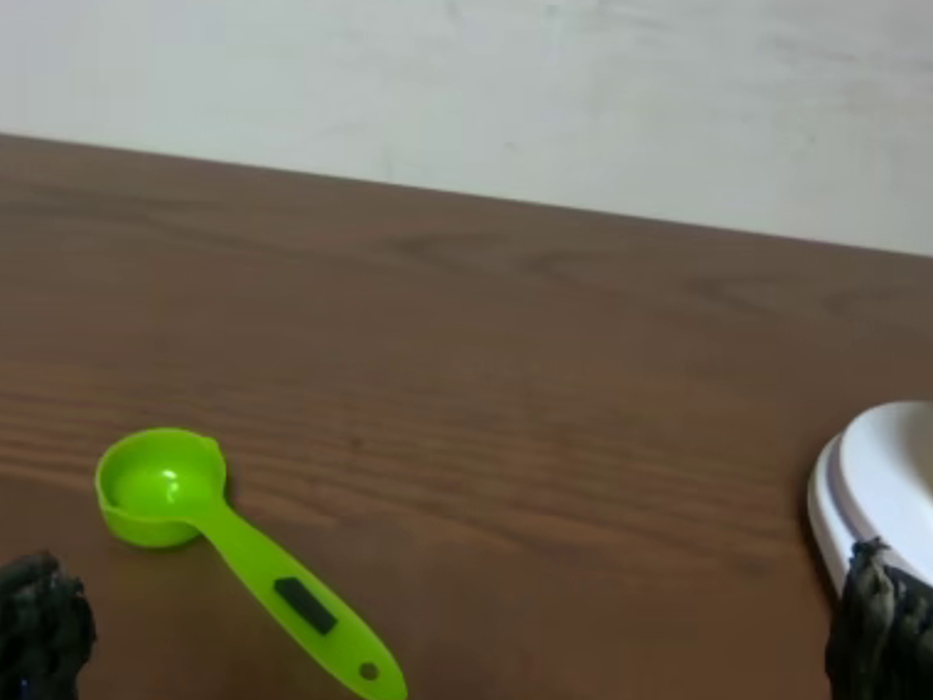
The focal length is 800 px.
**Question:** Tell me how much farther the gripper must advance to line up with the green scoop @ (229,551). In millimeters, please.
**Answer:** 147 millimeters

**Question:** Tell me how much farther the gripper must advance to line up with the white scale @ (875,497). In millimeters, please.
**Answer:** 184 millimeters

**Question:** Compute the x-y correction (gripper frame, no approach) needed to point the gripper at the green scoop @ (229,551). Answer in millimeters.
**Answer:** Left 83 millimeters, then down 121 millimeters

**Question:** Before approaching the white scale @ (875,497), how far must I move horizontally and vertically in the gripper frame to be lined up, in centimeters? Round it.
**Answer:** Right 16 centimeters, then down 13 centimeters

